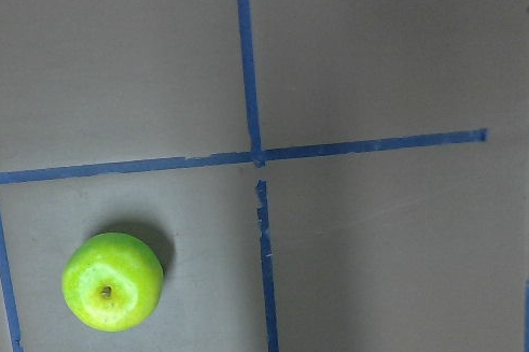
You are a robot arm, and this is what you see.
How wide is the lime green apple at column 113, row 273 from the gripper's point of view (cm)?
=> I'd put it at 8.0cm.
